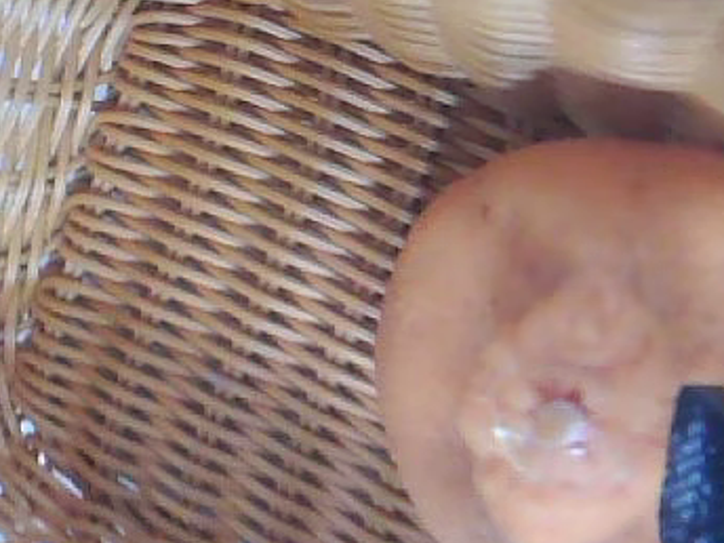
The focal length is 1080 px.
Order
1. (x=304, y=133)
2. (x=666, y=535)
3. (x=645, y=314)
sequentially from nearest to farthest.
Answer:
(x=666, y=535) → (x=645, y=314) → (x=304, y=133)

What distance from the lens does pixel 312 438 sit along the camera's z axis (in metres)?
0.24

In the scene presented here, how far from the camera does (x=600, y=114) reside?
202 millimetres

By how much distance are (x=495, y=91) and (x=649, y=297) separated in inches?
2.35

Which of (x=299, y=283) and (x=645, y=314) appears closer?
(x=645, y=314)

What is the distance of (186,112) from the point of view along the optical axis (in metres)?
0.24

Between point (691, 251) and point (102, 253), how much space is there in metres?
0.14

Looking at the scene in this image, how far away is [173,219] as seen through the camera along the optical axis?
0.794 feet

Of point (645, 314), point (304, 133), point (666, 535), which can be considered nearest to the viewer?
point (666, 535)

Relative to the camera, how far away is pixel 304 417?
24.3cm

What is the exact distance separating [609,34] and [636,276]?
1.51 inches

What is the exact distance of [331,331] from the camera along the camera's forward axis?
0.786ft

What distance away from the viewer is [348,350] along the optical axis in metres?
0.24

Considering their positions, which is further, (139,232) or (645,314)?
(139,232)

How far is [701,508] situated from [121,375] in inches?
6.33

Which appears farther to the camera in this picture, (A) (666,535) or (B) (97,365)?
(B) (97,365)

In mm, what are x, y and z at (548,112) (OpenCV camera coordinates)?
(37, -31, 212)

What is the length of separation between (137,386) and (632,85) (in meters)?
0.13

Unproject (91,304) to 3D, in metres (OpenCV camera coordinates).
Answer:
(-0.064, 0.008, 0.253)

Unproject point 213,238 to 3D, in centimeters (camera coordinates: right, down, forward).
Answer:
(-3.3, -0.7, 24.0)

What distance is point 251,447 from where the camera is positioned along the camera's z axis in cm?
24.6

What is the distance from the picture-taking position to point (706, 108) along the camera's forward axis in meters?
0.18

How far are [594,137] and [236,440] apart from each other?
0.11 m
